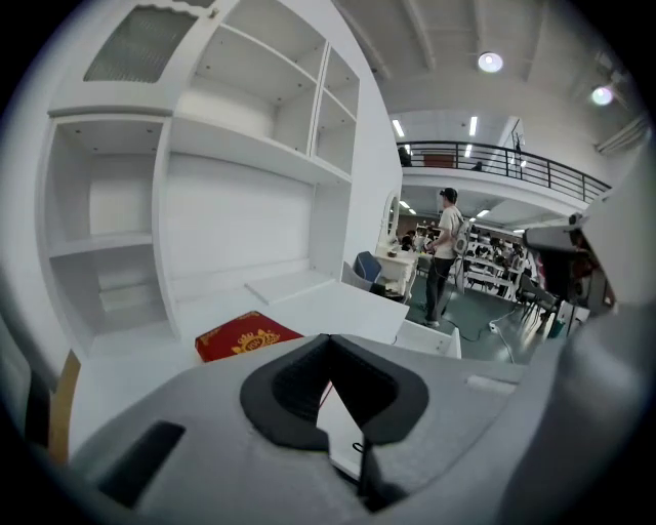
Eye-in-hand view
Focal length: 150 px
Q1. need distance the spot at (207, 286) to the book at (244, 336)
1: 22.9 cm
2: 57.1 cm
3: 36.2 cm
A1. 3

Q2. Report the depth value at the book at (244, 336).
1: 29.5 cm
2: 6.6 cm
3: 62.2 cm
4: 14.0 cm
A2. 1

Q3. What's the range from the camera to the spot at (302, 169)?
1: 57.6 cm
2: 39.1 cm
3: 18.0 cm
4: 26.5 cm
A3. 1

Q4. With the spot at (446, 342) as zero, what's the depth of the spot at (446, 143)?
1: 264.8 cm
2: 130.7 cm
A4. 1

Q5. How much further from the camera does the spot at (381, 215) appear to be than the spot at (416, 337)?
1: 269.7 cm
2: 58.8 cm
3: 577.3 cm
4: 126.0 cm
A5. 4

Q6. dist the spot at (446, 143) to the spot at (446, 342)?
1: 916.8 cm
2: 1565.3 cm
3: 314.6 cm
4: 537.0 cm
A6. 4

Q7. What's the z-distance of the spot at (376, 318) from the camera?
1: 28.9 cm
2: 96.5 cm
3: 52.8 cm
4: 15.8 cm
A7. 3

